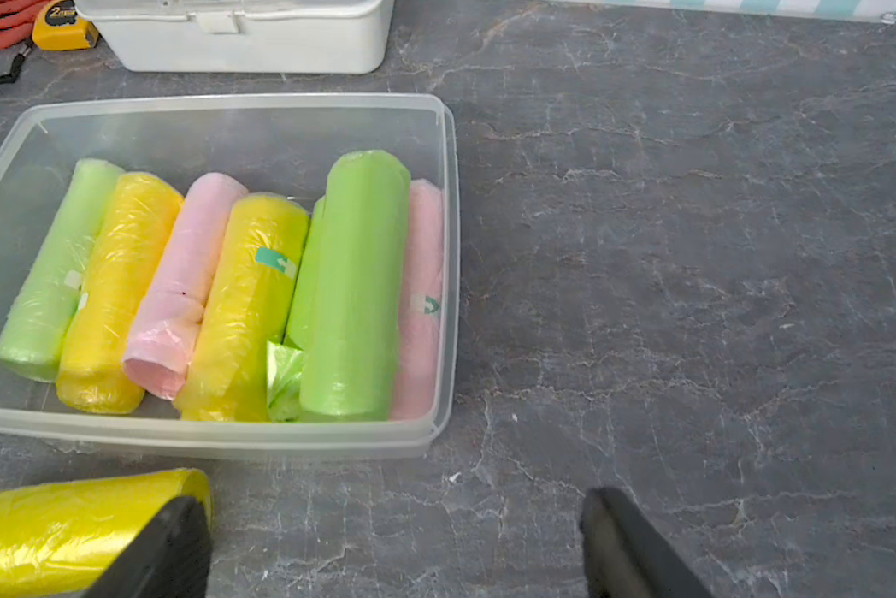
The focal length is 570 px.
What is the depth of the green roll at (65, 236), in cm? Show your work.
True size ≈ 14.5 cm
Endpoints: (21, 376), (91, 158)
Size in the image = √((91 − 21)² + (376 − 158)²) = 229 px
Depth = focal length × true size / size in the image = 570 × 14.5 / 229 = 36.1 cm
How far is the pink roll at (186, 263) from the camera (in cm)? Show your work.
True size ≈ 14.3 cm
Endpoints: (145, 389), (217, 173)
Size in the image = √((217 − 145)² + (389 − 173)²) = 228 px
Depth = focal length × true size / size in the image = 570 × 14.3 / 228 = 35.8 cm
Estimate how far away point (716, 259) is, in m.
0.384
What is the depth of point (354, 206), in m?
0.328
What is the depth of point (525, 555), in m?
0.306
